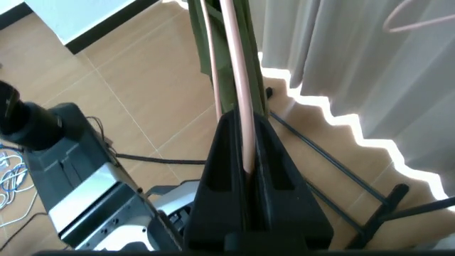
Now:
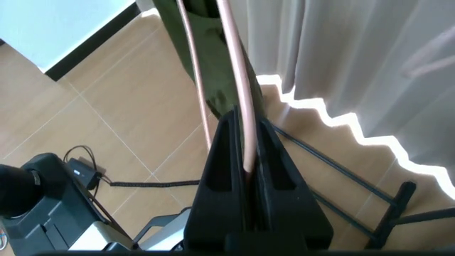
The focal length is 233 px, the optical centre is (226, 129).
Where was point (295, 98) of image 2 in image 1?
[301, 94]
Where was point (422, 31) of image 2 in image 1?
[428, 34]
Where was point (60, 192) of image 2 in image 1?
[78, 135]
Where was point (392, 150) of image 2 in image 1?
[389, 153]
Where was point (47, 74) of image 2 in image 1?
[67, 46]
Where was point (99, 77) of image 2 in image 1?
[116, 54]
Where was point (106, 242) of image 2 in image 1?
[116, 180]
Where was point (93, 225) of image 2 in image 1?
[105, 165]
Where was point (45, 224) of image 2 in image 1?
[62, 161]
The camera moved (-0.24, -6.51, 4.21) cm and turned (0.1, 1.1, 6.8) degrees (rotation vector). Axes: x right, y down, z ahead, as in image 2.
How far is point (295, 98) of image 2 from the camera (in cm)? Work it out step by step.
Match in image 1: (301, 94)
Lens distortion: small
With the camera's turn undone = (301, 94) rotated by (-0.1, -1.1, -6.8) degrees = (291, 86)
Parallax in y = 86 - 98 = -12 px
Pixels from centre = 86 - 129 = -43 px
Depth = (focal length * move down - pixels from centre * move ahead) / parallax = (233 * (-6.51) - (-43) * 4.21) / (-12) = (-1516.83 - (-181.03)) / (-12) = -1335.8 / (-12) = 111.3 cm
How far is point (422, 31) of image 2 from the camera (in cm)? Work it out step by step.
Match in image 1: (428, 34)
Lens distortion: small
With the camera's turn undone = (428, 34) rotated by (-0.1, -1.1, -6.8) degrees = (408, 13)
Parallax in y = 13 - 31 = -18 px
Pixels from centre = 13 - 129 = -116 px
Depth = (focal length * move down - pixels from centre * move ahead) / parallax = (233 * (-6.51) - (-116) * 4.21) / (-18) = (-1516.83 - (-488.36)) / (-18) = -1028.47 / (-18) = 57.1 cm
